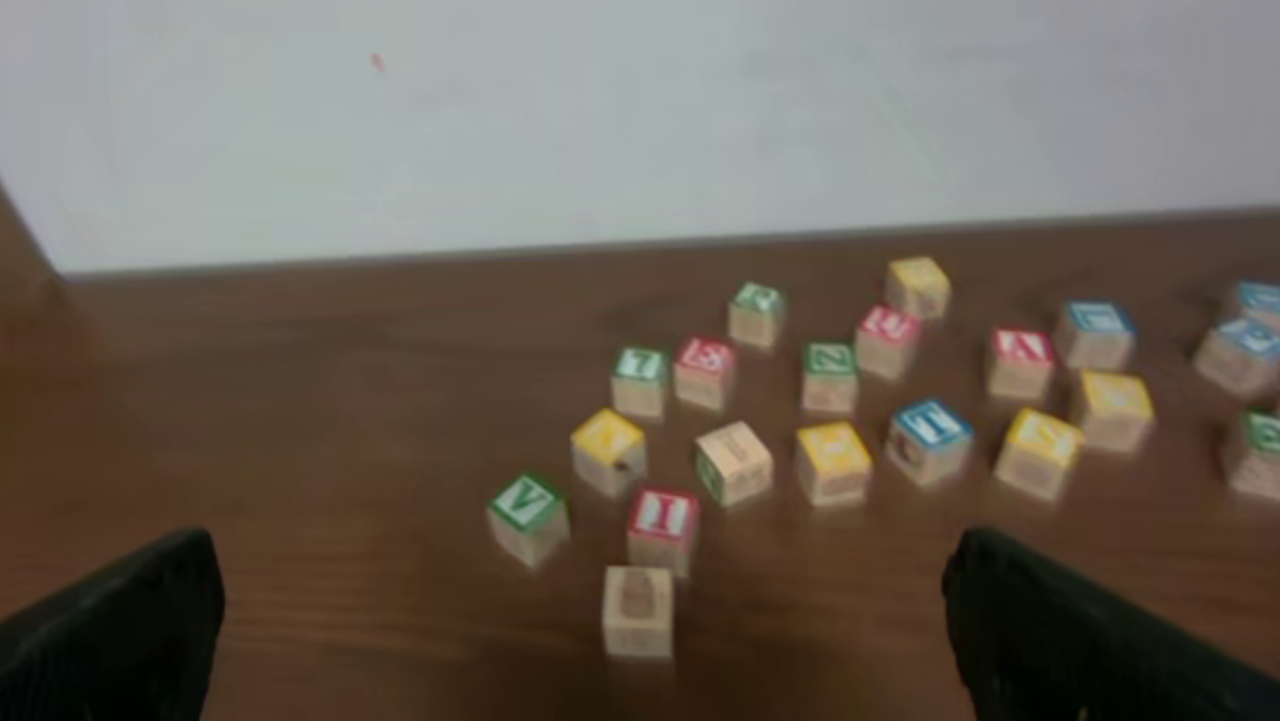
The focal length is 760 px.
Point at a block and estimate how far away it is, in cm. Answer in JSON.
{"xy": [527, 508], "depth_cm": 39.0}
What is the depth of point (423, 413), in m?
0.496
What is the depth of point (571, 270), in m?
0.609
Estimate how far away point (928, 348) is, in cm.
49.7
